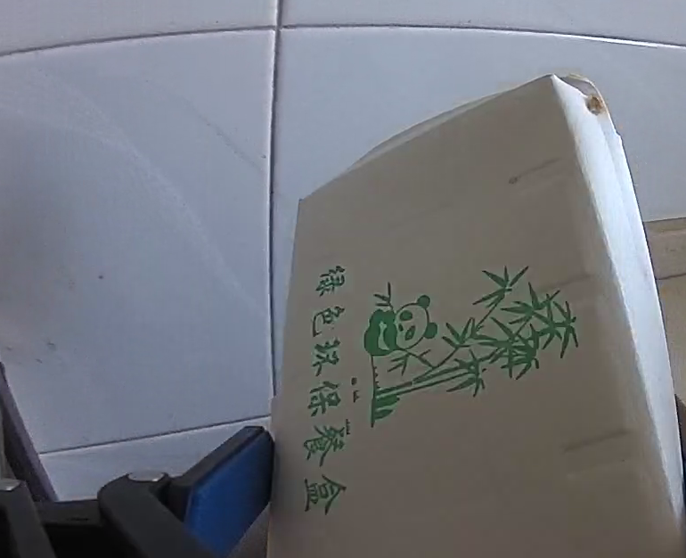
What's the camera's distance to the panda box @ (472, 380)?
Roughly 116 mm

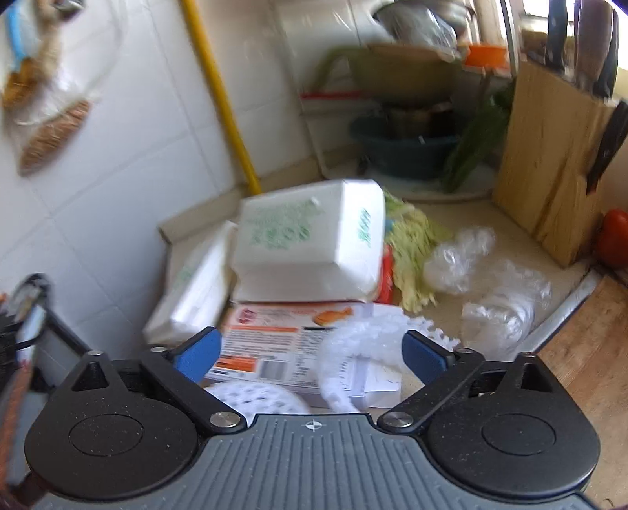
What's the camera's distance to the knife block @ (549, 165)?
Roughly 223 mm

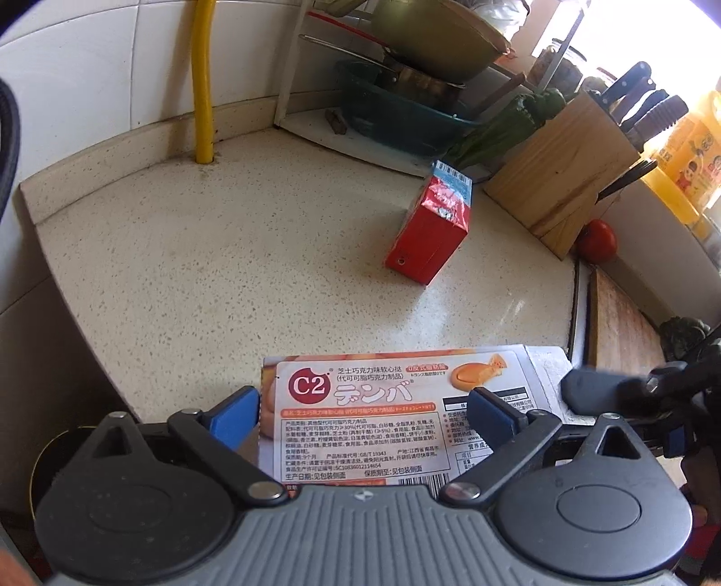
What's the camera's distance to the wooden cutting board @ (617, 316)?
Roughly 329 mm

